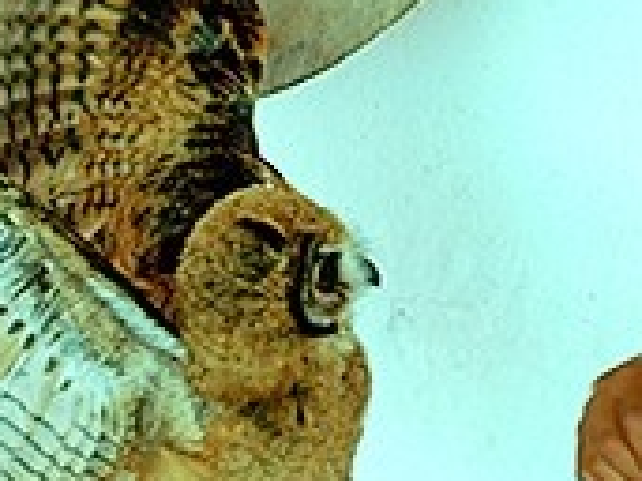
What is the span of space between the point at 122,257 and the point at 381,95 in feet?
1.16

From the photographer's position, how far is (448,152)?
1.60 m

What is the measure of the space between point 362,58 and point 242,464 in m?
0.46

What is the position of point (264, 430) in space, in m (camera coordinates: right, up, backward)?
(-0.02, -0.08, -1.20)

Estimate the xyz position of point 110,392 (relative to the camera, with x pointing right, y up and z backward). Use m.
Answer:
(-0.09, -0.06, -1.18)

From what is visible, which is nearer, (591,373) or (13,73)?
(13,73)

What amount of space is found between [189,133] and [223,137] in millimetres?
16

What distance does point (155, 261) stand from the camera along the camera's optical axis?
1284 mm

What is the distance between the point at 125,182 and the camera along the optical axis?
1315mm

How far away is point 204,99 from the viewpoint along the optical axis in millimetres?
1333

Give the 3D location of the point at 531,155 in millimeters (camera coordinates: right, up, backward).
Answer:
(117, 47, -1569)

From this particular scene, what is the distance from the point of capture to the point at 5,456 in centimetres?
120

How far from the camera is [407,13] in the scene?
4.91 ft

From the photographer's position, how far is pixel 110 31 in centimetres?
133

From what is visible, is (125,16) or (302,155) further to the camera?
(302,155)

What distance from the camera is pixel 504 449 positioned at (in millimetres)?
1651

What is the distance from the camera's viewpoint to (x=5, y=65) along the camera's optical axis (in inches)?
53.0

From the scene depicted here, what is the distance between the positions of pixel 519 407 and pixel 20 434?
510 mm

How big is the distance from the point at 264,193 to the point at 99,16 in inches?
8.0

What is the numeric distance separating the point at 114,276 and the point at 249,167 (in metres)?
0.16
